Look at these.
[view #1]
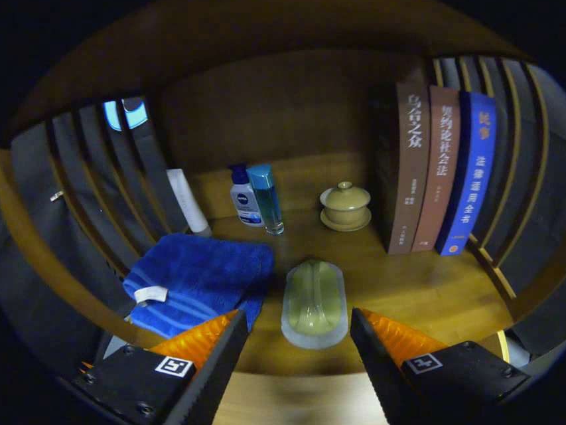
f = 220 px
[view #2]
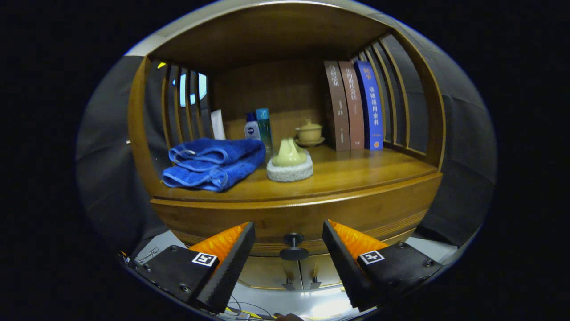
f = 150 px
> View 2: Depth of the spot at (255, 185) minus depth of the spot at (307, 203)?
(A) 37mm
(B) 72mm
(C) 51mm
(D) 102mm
(C)
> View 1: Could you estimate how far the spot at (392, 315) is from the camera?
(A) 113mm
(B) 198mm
(B)
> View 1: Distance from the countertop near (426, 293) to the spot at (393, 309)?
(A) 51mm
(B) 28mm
(A)
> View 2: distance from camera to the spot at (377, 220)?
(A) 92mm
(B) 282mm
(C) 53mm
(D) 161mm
(D)
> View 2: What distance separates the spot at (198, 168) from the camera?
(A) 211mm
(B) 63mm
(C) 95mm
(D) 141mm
(A)
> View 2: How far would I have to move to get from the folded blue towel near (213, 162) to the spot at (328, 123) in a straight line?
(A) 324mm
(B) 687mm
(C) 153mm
(A)
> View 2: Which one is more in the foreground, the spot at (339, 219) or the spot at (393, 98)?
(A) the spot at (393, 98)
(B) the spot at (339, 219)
(B)
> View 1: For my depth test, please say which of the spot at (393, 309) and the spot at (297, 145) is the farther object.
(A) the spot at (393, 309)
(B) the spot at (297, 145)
(B)
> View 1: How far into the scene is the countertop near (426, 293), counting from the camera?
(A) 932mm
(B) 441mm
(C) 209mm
(C)
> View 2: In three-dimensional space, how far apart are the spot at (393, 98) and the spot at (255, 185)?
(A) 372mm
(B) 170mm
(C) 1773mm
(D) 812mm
(A)
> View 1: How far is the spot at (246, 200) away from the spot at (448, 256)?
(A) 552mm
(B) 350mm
(B)
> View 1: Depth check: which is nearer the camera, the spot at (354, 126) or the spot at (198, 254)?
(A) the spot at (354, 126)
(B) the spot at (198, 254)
(B)
